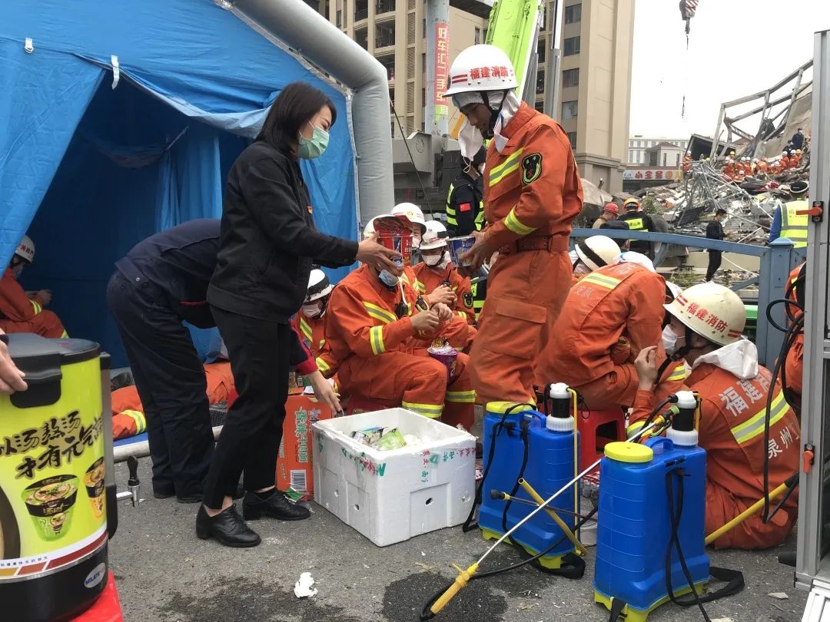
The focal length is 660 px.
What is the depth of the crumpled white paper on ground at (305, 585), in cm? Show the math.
Endpoints: (305, 572), (305, 598)
Real size ≈ 9.5 cm
Size in pixels = 598 − 572 = 26 px
Depth = focal length × real size / size in pixels = 660 × 9.5 / 26 = 241.2 cm
